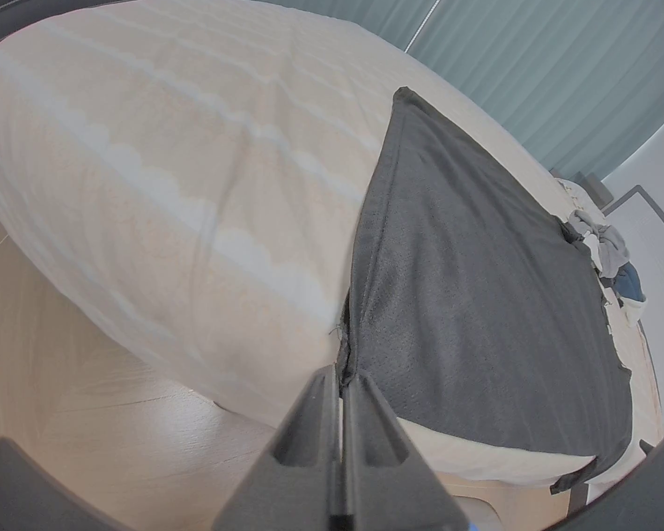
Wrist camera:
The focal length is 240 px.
What distance is there between the spot at pixel (521, 112) and the spot at pixel (403, 317)?
a) 1938.6 cm
b) 892.8 cm
c) 189.4 cm
d) 411.2 cm
Answer: c
What distance is there between the spot at pixel (232, 59) and the spot at pixel (126, 320)?
a) 42.4 cm
b) 24.4 cm
Answer: b
What distance is there between the spot at pixel (428, 342) and the spot at pixel (134, 264)?
a) 3.1 cm
b) 6.9 cm
c) 32.8 cm
d) 15.0 cm
Answer: d
